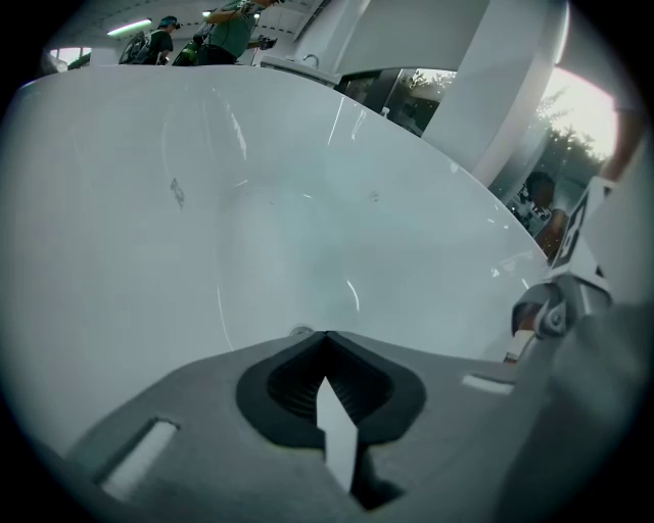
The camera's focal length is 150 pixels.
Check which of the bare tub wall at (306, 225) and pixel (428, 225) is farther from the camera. The bare tub wall at (306, 225).
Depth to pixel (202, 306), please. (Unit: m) Approximately 0.258 meters.
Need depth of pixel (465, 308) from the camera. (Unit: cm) Approximately 22.8 centimeters.
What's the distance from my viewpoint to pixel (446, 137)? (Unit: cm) Approximately 29.2 centimeters.
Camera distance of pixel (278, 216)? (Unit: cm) Approximately 55.8 centimeters.
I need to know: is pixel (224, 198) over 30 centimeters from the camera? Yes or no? Yes.
